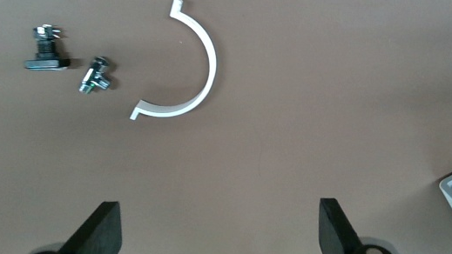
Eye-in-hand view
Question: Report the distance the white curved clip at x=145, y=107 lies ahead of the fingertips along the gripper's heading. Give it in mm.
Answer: 353

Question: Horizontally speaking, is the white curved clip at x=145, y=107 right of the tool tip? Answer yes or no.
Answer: no

